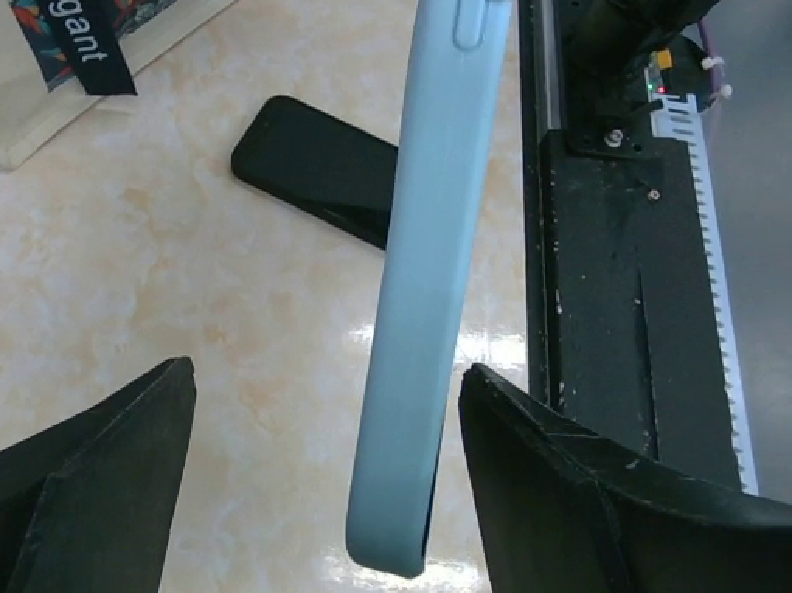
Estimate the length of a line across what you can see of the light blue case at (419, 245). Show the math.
Actual size ≈ 1.2 cm
Edge pixels: (388, 241), (471, 254)
Size in the image = √((471 - 388)² + (254 - 241)²) = 84 px
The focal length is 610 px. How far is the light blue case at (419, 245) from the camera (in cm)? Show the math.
Distance = focal length × actual size / size in the image = 610 × 1.2 / 84 = 8.7 cm
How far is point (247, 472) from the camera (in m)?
0.361
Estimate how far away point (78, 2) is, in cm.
35.6
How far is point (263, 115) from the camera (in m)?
0.439
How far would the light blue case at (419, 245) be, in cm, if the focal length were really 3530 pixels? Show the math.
Distance = focal length × actual size / size in the image = 3530 × 1.2 / 84 = 50.4 cm
